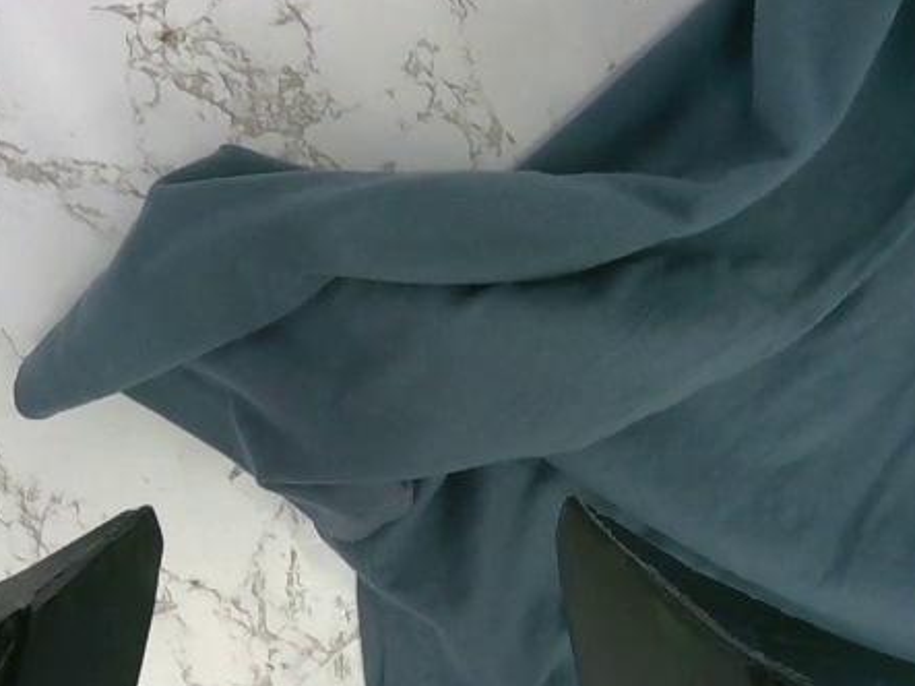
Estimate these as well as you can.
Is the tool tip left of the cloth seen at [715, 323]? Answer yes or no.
yes

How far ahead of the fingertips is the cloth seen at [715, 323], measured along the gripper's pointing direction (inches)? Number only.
3.5

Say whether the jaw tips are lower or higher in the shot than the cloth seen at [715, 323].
lower

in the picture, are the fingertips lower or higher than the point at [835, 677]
higher

